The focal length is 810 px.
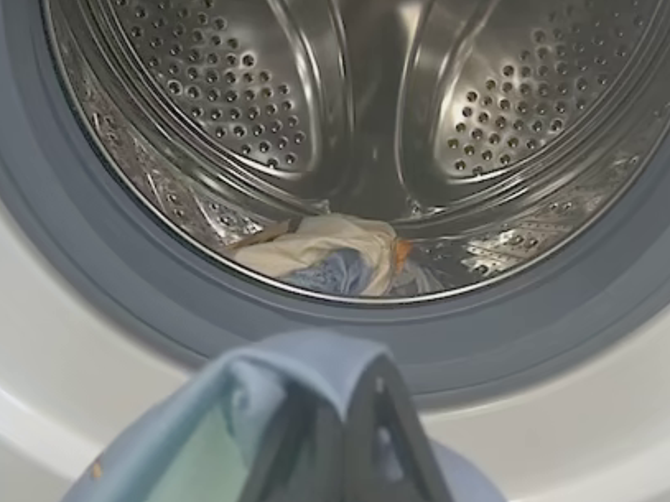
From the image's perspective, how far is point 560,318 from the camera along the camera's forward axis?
1.151 feet

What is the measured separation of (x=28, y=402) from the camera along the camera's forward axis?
37.7 cm

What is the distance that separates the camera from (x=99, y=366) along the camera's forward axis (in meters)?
0.371

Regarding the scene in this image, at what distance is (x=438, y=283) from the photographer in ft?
1.267

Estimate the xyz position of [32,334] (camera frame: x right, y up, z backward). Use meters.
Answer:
(-0.134, -0.038, -0.361)

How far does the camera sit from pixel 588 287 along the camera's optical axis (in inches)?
13.65

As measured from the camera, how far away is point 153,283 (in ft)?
1.169

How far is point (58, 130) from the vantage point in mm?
342

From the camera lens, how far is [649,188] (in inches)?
13.25

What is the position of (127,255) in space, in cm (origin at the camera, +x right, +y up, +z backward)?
(-9.0, -0.3, -35.3)

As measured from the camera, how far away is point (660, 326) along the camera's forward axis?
0.351 metres
